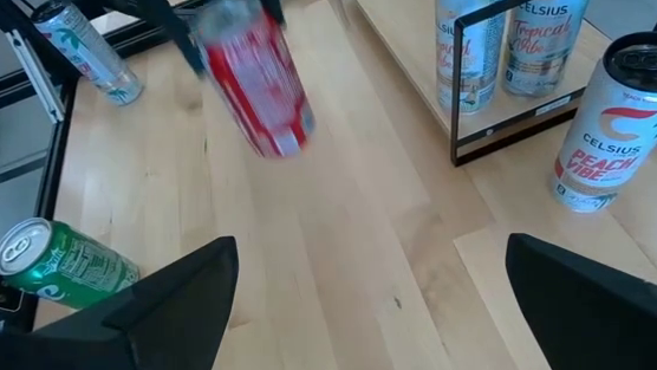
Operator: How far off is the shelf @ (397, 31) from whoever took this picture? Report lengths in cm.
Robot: 48.9 cm
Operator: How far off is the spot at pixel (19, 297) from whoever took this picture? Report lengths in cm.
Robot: 44.5 cm
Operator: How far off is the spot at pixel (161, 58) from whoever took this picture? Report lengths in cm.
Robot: 67.1 cm
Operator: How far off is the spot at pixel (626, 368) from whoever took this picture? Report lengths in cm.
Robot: 6.8 cm
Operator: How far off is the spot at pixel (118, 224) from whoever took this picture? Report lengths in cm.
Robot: 49.1 cm
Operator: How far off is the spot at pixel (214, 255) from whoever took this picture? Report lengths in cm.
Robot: 9.0 cm
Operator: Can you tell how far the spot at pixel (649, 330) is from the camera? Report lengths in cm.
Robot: 6.3 cm
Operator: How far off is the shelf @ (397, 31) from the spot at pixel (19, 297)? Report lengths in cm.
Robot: 55.2 cm
